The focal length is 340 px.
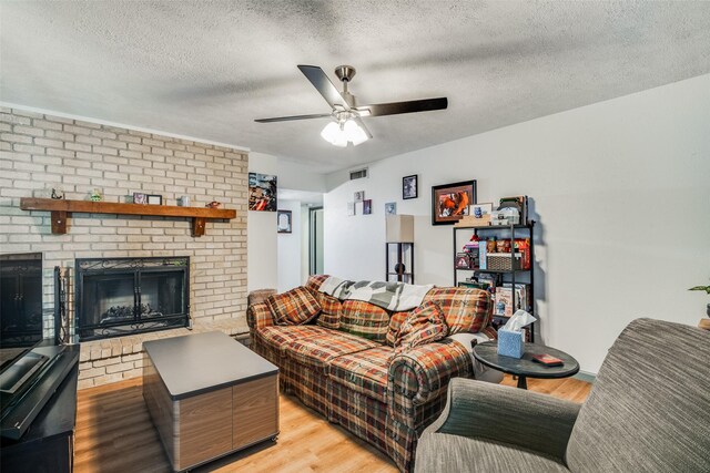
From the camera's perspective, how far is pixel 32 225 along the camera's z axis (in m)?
3.02

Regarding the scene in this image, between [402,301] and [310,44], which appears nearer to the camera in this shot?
[310,44]

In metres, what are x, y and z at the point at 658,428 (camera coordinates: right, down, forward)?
(0.82, 0.52, 0.93)

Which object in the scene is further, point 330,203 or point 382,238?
point 330,203

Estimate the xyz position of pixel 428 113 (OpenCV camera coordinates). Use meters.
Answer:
(0.67, -1.12, 3.11)

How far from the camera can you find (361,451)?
2018 mm

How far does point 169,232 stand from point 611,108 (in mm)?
4379

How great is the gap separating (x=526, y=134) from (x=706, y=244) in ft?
5.34

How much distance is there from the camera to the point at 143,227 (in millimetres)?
3574

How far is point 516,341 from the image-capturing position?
73.5 inches

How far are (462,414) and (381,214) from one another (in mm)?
3614

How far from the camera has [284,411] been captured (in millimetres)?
2506

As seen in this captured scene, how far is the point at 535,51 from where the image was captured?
2.12 metres

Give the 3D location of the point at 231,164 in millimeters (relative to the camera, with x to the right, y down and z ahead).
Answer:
(-1515, -883, 4184)

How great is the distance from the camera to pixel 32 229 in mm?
3020

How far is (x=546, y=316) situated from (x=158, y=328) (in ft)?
12.8

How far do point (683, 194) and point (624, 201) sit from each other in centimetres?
36

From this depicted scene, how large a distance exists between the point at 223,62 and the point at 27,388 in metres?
2.07

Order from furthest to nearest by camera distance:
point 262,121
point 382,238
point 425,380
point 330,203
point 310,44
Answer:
point 330,203
point 382,238
point 262,121
point 310,44
point 425,380

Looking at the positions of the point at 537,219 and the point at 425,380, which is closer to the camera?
the point at 425,380

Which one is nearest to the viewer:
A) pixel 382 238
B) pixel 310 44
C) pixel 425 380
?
pixel 425 380

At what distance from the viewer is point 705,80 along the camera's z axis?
2.44 meters

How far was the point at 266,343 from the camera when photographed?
9.59ft
